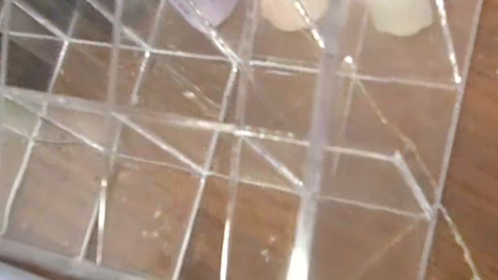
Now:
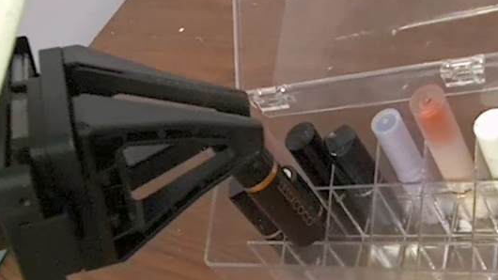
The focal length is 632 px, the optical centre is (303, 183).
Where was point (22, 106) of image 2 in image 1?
out of view
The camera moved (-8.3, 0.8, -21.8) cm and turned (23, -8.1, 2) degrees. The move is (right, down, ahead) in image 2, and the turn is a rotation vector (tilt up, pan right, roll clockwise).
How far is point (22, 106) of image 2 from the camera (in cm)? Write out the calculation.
Same point in image 1: out of view, so can't triangulate
Depth ≈ 23.6 cm
